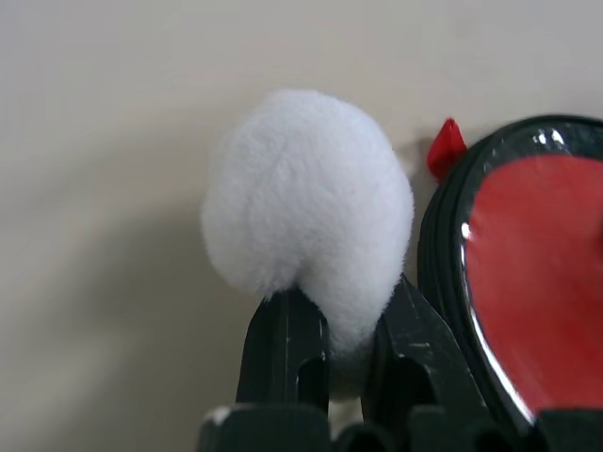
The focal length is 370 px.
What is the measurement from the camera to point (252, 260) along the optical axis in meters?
0.066

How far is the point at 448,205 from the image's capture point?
136mm

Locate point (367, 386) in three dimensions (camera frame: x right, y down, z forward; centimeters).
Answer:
(1.2, 2.9, 6.9)

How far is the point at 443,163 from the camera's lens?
163 mm

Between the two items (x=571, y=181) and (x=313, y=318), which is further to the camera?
(x=571, y=181)

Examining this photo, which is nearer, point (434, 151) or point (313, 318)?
point (313, 318)

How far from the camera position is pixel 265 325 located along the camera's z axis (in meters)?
0.066

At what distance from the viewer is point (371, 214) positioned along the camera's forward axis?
0.062m

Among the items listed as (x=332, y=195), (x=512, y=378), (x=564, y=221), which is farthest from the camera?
(x=564, y=221)

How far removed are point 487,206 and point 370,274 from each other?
105 mm

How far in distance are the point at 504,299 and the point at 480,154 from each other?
0.058 m

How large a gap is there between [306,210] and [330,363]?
2.8cm

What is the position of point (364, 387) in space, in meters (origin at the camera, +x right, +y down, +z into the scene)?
(0.011, 0.030, 0.070)

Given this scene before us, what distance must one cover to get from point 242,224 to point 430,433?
0.043m

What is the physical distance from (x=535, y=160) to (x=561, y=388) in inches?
3.76

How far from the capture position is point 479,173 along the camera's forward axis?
0.479 ft

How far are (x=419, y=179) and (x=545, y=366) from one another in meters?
0.085

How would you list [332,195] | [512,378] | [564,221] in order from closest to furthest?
[332,195] → [512,378] → [564,221]

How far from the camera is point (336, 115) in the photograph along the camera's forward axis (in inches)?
2.61

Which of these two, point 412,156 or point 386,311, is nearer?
point 386,311

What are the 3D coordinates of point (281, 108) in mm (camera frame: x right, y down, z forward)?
(-4, -22, 68)

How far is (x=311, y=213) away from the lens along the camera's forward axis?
6.1 cm

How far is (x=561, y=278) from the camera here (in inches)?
5.48
